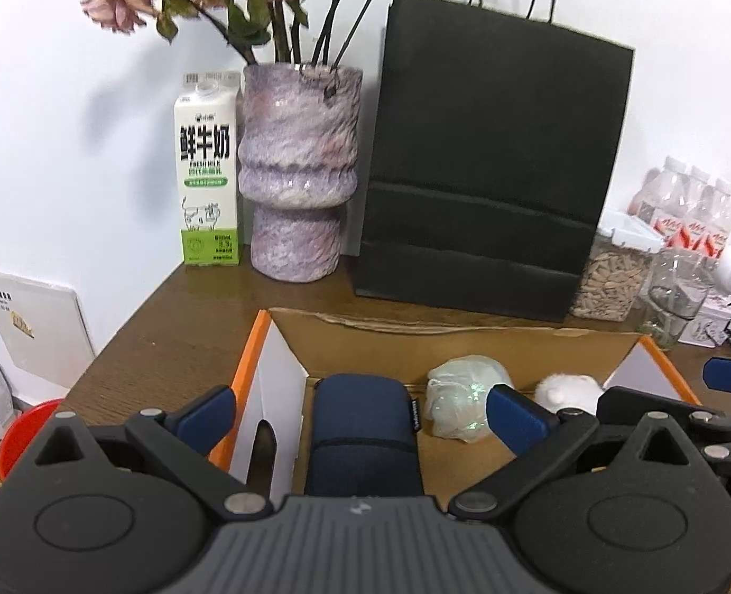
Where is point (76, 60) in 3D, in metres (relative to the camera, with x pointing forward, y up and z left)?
(0.416, 0.376, 0.462)

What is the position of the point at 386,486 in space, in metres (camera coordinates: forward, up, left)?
(0.210, -0.110, -0.012)

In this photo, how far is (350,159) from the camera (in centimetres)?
39.7

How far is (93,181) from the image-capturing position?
52.3cm

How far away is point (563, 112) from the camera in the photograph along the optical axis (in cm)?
32.3

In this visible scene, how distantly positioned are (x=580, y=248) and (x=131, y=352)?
472 mm

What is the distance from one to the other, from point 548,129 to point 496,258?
0.495 feet

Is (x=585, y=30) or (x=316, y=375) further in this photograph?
(x=585, y=30)

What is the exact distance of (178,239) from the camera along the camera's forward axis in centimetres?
56.2

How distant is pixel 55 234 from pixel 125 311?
0.707ft

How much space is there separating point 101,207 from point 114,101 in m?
0.183

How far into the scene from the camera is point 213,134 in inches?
15.21

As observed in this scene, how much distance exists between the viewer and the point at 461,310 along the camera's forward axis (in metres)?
0.443

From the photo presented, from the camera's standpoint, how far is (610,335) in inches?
11.54

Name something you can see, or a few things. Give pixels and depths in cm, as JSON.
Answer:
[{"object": "open cardboard box", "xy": [434, 344], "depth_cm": 29.4}, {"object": "wooden desk", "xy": [165, 339], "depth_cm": 34.3}, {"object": "dark blue pouch", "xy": [363, 434], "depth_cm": 23.9}, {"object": "black paper bag", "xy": [487, 170], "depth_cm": 36.8}, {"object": "milk carton", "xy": [207, 170], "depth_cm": 40.6}]

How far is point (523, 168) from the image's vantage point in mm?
361

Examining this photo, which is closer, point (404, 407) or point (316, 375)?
point (404, 407)

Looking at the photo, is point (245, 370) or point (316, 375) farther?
point (316, 375)
